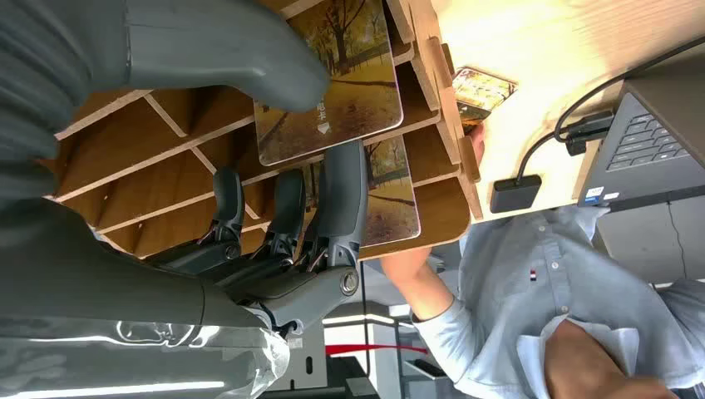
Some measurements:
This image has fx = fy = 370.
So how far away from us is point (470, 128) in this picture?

0.335 m.

